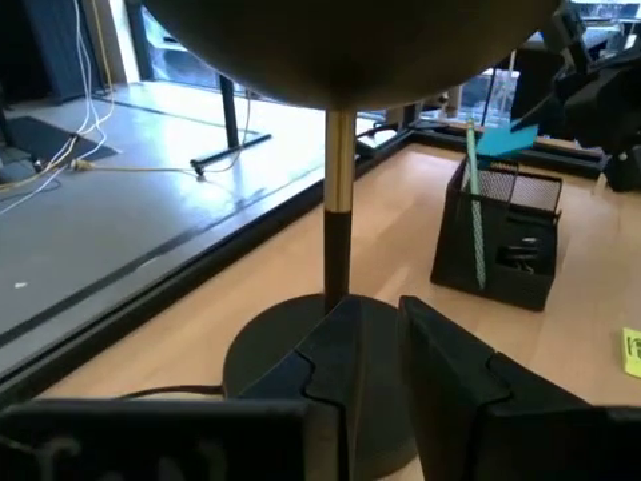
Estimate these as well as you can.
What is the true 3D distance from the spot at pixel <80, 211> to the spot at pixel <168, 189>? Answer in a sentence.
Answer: From the spot at pixel <80, 211> to the spot at pixel <168, 189> it is 0.49 m.
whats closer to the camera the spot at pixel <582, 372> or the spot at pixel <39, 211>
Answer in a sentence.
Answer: Between the spot at pixel <39, 211> and the spot at pixel <582, 372>, the nearer to the camera turns out to be the spot at pixel <582, 372>.
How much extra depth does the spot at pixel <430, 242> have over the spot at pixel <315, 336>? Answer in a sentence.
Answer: The offset in depth of the spot at pixel <430, 242> relative to the spot at pixel <315, 336> is 0.40 m.
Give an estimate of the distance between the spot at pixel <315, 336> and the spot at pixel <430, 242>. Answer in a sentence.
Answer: The straight-line distance between the spot at pixel <315, 336> and the spot at pixel <430, 242> is 0.42 m.
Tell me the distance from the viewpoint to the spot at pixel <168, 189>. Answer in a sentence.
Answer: The spot at pixel <168, 189> is at a depth of 2.62 m.
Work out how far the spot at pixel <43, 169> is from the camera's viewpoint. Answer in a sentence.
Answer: Seen from the camera, the spot at pixel <43, 169> lies at a depth of 2.79 m.
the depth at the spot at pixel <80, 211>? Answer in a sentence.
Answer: In camera coordinates, the spot at pixel <80, 211> has a depth of 2.34 m.
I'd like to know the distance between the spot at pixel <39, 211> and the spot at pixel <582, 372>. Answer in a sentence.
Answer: The spot at pixel <39, 211> and the spot at pixel <582, 372> are 2.65 m apart.
